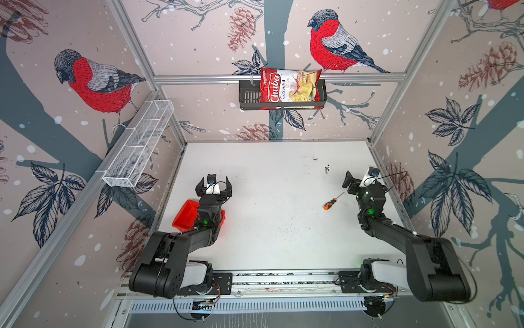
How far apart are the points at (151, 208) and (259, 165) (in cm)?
57.1
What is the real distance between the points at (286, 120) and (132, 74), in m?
0.774
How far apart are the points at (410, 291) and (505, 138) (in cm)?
50.9
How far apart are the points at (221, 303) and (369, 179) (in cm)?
70.5
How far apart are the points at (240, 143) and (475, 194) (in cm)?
107.1
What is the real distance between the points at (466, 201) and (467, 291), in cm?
40.2
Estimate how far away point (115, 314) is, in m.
0.700
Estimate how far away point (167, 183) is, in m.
1.104
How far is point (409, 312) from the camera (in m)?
0.707
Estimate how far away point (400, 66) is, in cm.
92.7
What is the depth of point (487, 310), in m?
0.630
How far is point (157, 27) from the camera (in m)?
0.789
